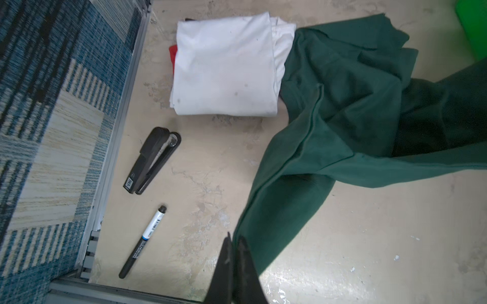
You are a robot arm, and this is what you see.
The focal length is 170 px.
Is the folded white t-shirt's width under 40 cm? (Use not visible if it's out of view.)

Yes.

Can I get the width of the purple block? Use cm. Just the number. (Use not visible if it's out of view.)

not visible

